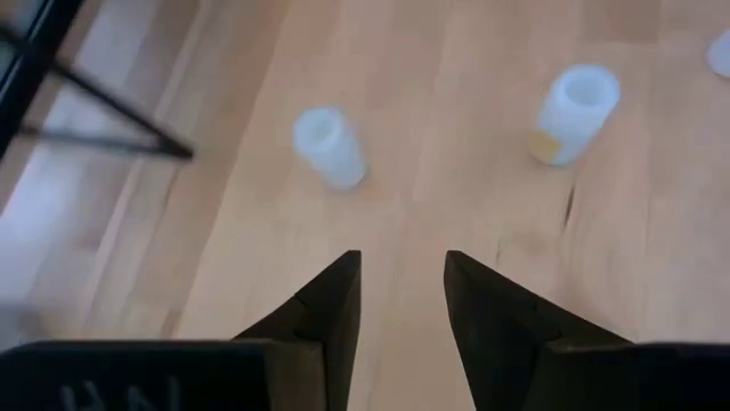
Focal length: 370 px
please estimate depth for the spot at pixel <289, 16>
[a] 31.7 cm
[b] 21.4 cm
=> a
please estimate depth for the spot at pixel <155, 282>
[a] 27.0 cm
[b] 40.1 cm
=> a
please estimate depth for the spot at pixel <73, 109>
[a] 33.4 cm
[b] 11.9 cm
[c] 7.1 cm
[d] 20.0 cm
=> a
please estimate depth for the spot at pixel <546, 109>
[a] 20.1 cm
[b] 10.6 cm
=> a
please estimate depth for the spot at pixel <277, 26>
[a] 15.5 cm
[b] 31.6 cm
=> b
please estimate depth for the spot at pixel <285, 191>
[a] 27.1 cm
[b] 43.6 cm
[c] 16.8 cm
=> a
